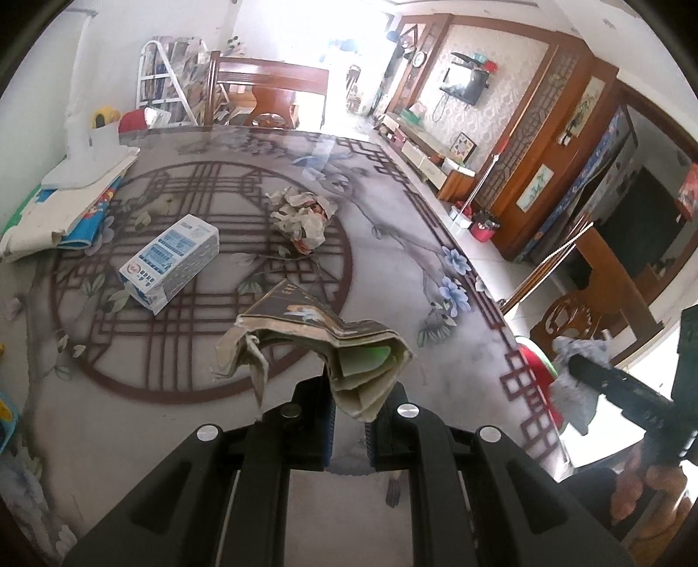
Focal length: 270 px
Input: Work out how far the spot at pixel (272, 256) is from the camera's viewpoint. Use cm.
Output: 31.2 cm
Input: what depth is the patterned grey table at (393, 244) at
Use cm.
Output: 40.3 cm
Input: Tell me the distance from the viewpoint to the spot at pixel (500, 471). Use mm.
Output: 48 mm
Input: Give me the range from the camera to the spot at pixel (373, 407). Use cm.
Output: 6.9 cm
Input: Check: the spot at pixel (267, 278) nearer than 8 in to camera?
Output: no
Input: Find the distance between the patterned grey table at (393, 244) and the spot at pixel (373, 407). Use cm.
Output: 35.6 cm
